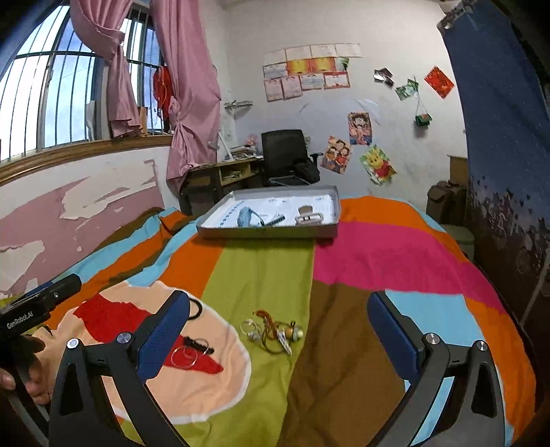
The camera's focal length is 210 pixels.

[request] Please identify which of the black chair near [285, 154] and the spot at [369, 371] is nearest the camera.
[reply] The spot at [369, 371].
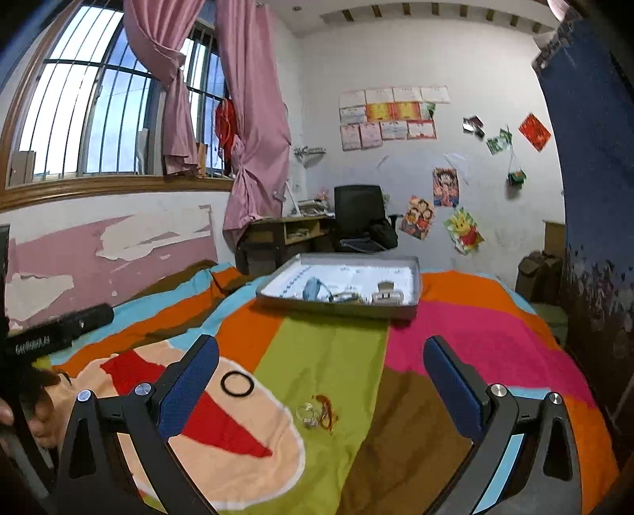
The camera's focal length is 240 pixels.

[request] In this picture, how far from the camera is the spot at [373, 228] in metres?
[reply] Roughly 1.82 m.
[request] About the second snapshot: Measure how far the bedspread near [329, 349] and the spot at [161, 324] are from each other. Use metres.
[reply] Roughly 0.65 m.
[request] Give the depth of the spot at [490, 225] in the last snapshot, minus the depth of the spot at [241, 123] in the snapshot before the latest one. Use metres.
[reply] -0.41 m.
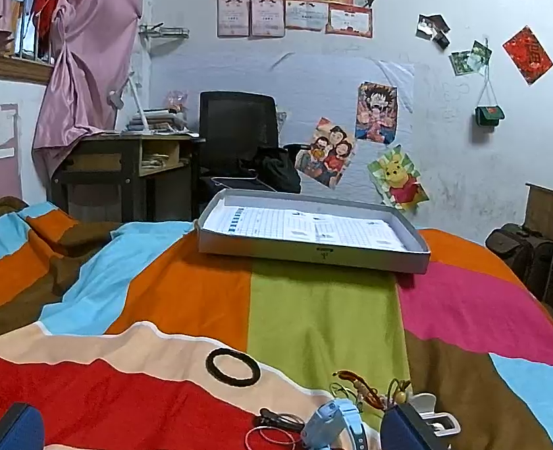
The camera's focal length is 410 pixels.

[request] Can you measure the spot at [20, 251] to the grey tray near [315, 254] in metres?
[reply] Roughly 0.75 m.
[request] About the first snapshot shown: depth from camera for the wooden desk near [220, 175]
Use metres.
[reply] Roughly 1.34 m.
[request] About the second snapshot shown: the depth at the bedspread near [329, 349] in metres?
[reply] Roughly 0.42 m.
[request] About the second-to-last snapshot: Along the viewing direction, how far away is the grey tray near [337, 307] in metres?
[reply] Roughly 0.45 m.
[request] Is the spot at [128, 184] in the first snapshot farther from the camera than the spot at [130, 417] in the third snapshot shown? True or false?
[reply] True.
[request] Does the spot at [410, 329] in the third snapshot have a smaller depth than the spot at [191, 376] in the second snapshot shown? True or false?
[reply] False.
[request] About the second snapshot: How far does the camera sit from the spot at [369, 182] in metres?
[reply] Roughly 2.23 m.
